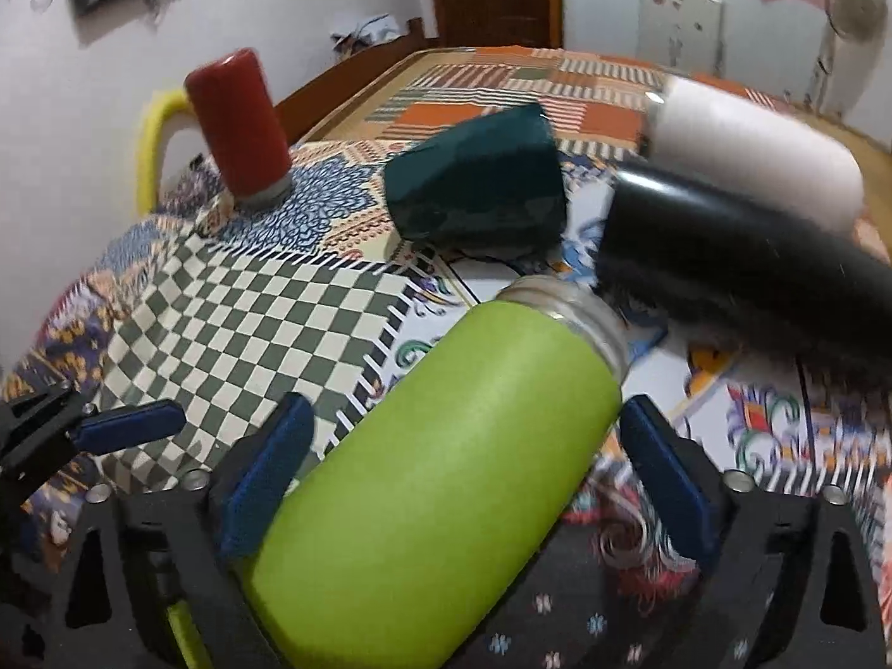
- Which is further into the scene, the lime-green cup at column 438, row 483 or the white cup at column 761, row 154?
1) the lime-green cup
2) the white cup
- 2)
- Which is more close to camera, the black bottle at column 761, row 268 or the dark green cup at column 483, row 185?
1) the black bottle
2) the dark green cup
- 1)
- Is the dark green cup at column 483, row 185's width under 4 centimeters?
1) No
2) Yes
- 1)
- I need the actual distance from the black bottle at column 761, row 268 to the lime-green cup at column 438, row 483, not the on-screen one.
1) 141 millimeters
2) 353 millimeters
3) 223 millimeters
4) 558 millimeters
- 1)
